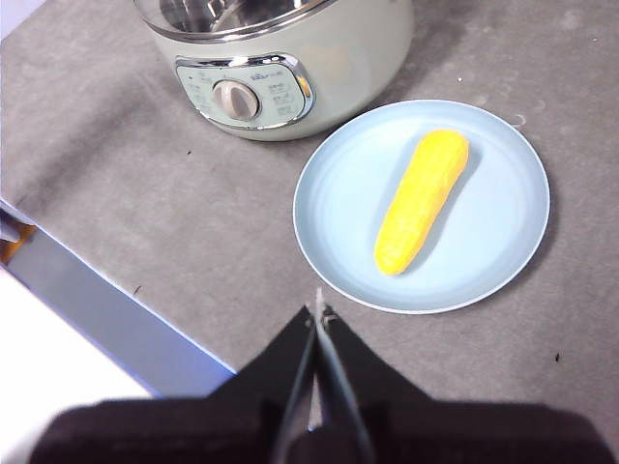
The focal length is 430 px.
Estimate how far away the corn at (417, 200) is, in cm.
34.9
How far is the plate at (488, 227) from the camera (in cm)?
33.2
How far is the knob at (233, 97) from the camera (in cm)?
34.9
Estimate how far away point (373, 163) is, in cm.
39.6
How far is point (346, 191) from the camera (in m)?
0.389
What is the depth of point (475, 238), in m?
0.340
